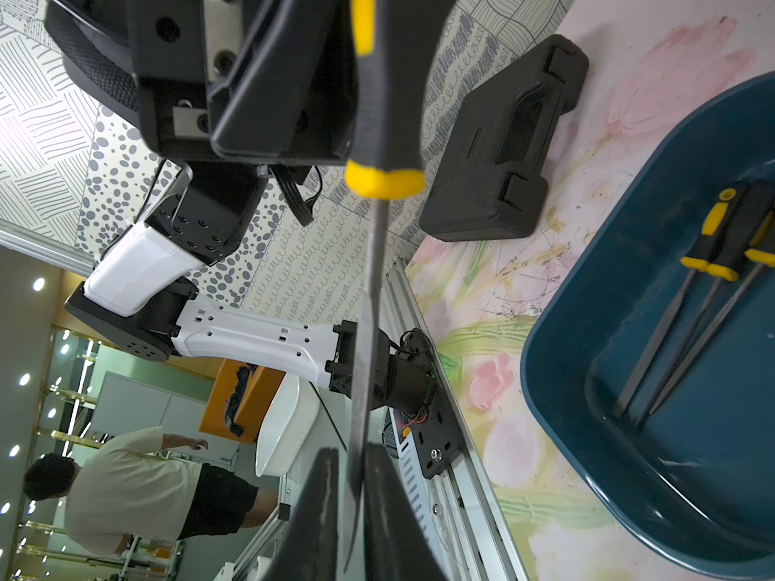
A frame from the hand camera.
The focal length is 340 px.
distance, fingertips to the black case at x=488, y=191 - 387mm
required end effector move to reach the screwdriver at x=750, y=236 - Right 258mm / up 8mm / forward 144mm
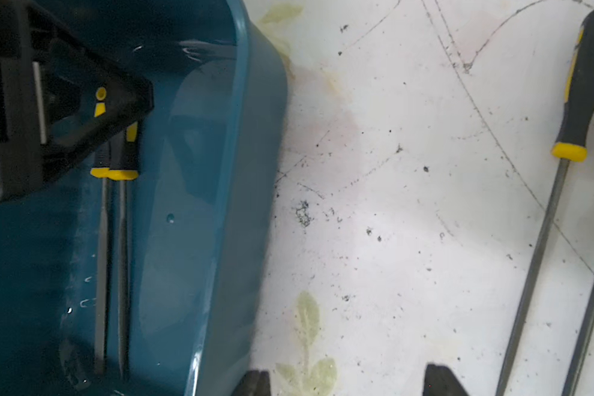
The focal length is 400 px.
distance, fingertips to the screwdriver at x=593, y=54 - 162mm
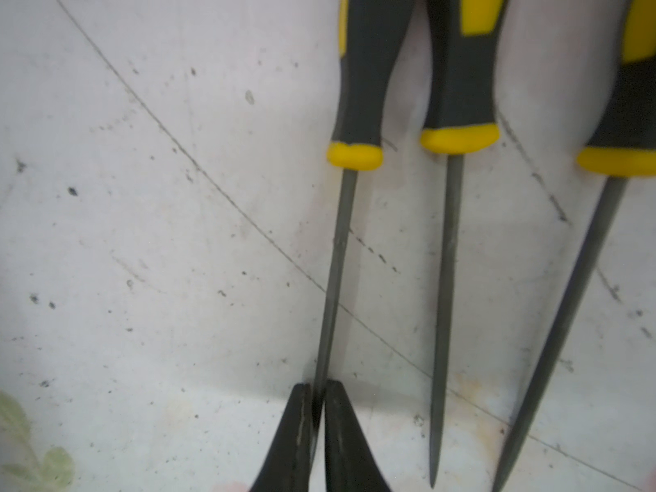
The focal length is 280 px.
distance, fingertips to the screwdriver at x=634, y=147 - 105mm
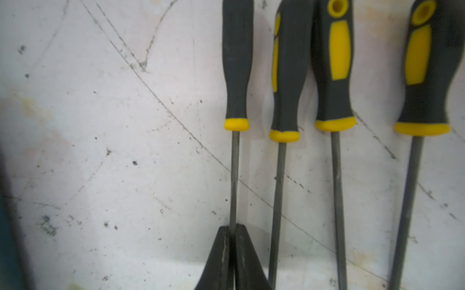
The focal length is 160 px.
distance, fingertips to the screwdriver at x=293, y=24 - 105mm
